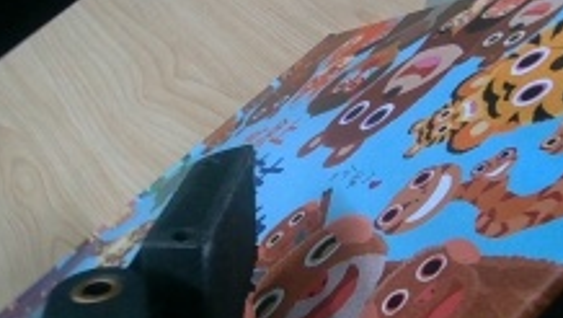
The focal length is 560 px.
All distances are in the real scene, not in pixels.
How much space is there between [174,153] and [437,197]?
254 mm

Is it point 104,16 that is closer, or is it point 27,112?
point 27,112

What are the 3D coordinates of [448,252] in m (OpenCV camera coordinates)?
(0.025, 0.014, 0.082)

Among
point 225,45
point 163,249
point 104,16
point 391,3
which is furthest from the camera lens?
point 104,16

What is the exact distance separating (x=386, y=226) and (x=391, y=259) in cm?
1.3

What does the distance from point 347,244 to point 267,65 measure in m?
0.251

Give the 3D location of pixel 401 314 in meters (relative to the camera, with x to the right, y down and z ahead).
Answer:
(0.017, 0.022, 0.079)

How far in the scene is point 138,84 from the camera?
396 mm

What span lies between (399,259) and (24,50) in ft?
1.607

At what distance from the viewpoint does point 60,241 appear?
1.082 feet

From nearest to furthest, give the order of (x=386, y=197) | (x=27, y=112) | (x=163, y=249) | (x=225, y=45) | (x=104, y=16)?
(x=163, y=249)
(x=386, y=197)
(x=225, y=45)
(x=27, y=112)
(x=104, y=16)

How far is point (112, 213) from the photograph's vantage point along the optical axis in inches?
12.78

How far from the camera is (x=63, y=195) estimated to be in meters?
0.355

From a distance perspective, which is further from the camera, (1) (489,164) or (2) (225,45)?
(2) (225,45)

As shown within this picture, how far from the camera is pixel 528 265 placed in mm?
69

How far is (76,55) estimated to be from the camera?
1.507ft

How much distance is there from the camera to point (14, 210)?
0.366 m

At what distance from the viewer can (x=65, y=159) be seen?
377mm

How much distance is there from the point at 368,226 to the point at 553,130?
0.132ft

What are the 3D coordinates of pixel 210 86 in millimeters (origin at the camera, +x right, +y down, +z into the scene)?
(-44, -46, 361)

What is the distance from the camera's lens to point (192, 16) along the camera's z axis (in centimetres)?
42.2

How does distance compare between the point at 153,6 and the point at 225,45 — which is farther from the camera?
the point at 153,6

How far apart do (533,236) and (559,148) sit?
1.8 centimetres
